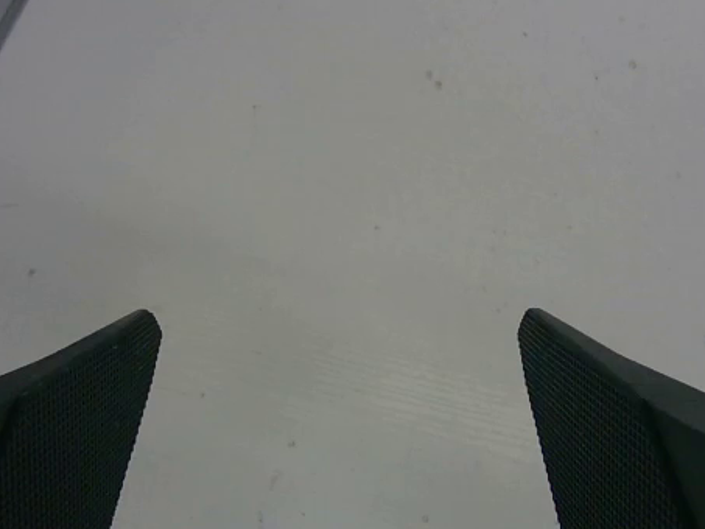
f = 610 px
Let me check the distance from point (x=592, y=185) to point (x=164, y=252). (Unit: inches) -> 12.5 in
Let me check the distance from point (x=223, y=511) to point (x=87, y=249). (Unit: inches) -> 7.1 in
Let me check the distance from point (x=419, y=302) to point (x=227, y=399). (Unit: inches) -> 5.5 in
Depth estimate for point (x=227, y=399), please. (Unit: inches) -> 14.7 in
